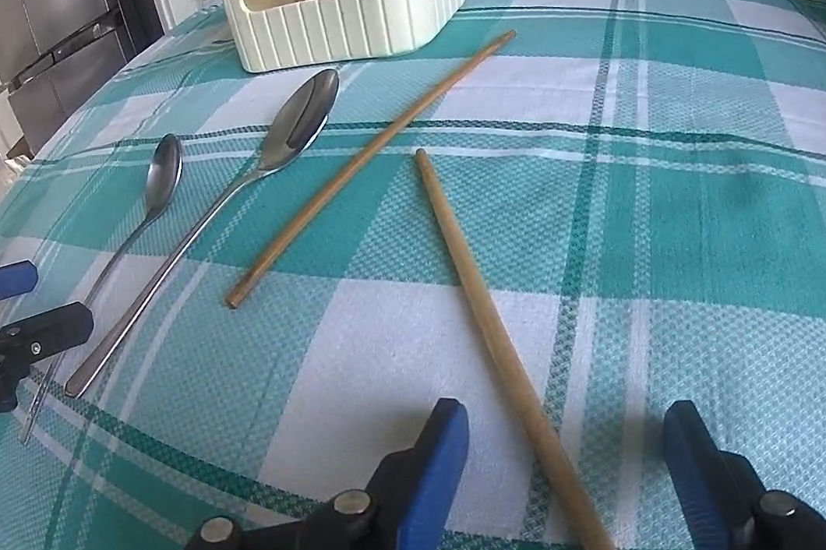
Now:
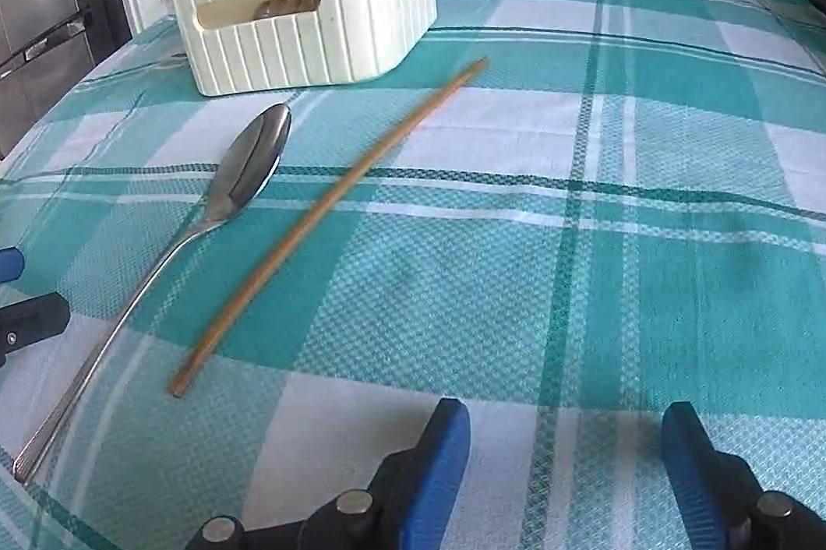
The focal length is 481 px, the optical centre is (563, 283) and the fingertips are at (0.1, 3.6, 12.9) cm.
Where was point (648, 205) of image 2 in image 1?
[659, 144]
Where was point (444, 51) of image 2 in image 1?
[474, 27]
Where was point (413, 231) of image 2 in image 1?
[451, 168]
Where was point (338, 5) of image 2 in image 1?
out of view
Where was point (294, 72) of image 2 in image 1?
[337, 47]
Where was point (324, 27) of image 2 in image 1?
[364, 6]
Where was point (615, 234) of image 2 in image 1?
[629, 166]
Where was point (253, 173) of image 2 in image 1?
[307, 123]
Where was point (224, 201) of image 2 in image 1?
[281, 148]
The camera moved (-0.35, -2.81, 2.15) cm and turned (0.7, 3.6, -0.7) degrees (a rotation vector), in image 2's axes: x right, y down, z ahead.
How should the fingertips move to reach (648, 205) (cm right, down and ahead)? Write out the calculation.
Same point in image 1: (659, 144)
Lens distortion: too large to triangulate
Depth ≈ 18.6 cm
Right of the camera = (x − centre x) × depth ÷ focal length = (648 − 563) × 18.6 ÷ 481 = 3.3 cm
Down from the camera = (y − centre y) × depth ÷ focal length = (205 − 283) × 18.6 ÷ 481 = -3.0 cm
From the fingertips = (right, down, depth) − fingertips = (3.3, -3.0, 18.6) − (0.1, 3.6, 12.9) = (3.2, -6.6, 5.7) cm
Would the fingertips close on that exact spot? no
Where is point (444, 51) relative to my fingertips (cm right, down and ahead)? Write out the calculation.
Same point in image 1: (474, 27)
Lens distortion: too large to triangulate
Depth ≈ 27.2 cm
Right of the camera ≈ -7.5 cm
Down from the camera ≈ -14.7 cm
From the fingertips = (right, down, depth) − fingertips = (-7.5, -14.7, 27.2) − (0.1, 3.6, 12.9) = (-7.6, -18.3, 14.3) cm
Would the fingertips close on that exact spot? no
